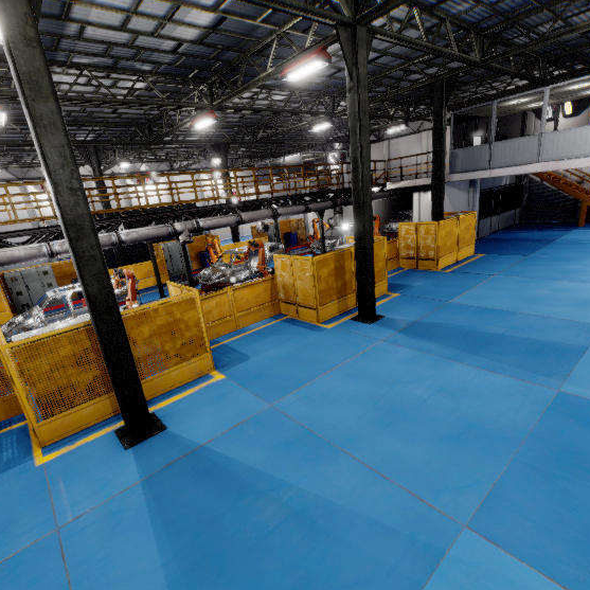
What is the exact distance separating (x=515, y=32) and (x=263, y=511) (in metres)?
19.0

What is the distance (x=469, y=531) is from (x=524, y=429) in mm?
2431

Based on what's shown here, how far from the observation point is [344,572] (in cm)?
380

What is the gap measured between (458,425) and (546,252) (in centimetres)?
1539

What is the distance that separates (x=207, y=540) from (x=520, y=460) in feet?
15.5

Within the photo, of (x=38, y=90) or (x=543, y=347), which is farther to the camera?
(x=543, y=347)

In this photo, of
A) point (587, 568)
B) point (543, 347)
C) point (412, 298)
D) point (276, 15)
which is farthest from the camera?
point (412, 298)

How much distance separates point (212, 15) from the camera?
982cm

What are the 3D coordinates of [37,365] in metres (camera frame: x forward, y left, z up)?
(6.32, 5.00, -1.39)

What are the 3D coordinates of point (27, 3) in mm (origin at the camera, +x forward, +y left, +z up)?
(4732, 3699, 3997)

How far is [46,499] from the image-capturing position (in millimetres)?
5210

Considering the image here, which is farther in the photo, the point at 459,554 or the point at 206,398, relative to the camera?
the point at 206,398

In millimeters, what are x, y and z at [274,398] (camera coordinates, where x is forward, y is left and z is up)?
(7367, 454, -2311)

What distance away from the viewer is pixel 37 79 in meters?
4.89

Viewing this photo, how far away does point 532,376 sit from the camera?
724 centimetres

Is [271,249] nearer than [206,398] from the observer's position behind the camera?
No

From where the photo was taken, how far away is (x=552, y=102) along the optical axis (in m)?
19.0

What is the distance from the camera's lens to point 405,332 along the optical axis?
10048mm

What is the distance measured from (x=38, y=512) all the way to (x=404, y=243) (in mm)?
16648

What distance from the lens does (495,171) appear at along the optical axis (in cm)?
1742

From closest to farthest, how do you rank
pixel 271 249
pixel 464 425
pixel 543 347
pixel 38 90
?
pixel 38 90 < pixel 464 425 < pixel 543 347 < pixel 271 249

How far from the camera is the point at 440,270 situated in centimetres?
1630

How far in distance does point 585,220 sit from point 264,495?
96.0 feet
